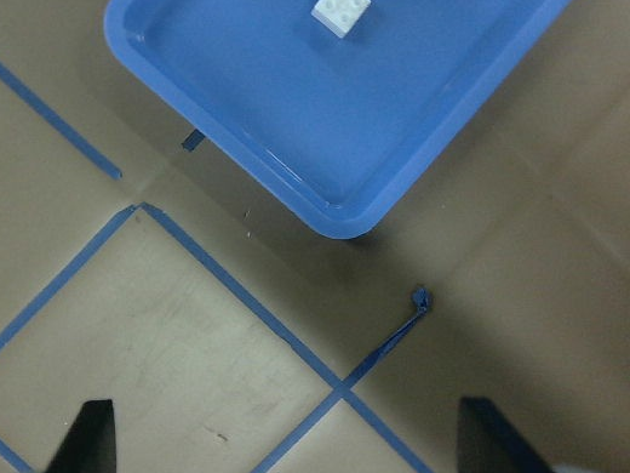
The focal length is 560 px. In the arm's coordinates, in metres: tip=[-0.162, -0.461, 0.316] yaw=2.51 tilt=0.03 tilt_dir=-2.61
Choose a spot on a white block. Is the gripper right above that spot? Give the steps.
White block: at (343, 4)
Spot straight below the gripper: (255, 241)
Offset right in the picture ≈ 0.074 m
Offset up in the picture ≈ 0.197 m
Picture right, in the arm's axes = (cos(yaw), sin(yaw)) = (cos(2.51), sin(2.51)) = (-0.807, 0.590)
Picture up, in the arm's axes = (-sin(yaw), cos(yaw)) = (-0.590, -0.807)
Move = offset right * picture right + offset up * picture up = 0.074 * (-0.807, 0.590) + 0.197 * (-0.590, -0.807) = (-0.176, -0.115) m
Target = tip + move = (-0.162, -0.461) + (-0.176, -0.115) = (-0.338, -0.576) m
Distance to move = sqrt((-0.176)^2 + (-0.115)^2) = 0.210 m
Lined up (within 0.02 m)? 0.210 >= 0.02, so no
